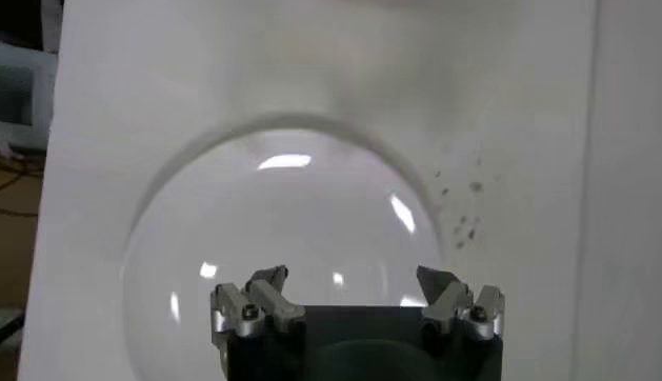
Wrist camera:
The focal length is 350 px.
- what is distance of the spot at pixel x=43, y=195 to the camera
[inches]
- roughly 12.9 inches
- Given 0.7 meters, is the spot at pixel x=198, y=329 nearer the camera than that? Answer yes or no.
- yes
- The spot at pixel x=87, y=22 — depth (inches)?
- roughly 13.2 inches
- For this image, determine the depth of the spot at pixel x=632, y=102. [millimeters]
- roughly 436 millimeters
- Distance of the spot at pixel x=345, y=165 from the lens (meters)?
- roughly 0.360 meters
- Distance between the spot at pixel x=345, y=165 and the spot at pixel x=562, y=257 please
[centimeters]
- roughly 30.0 centimeters
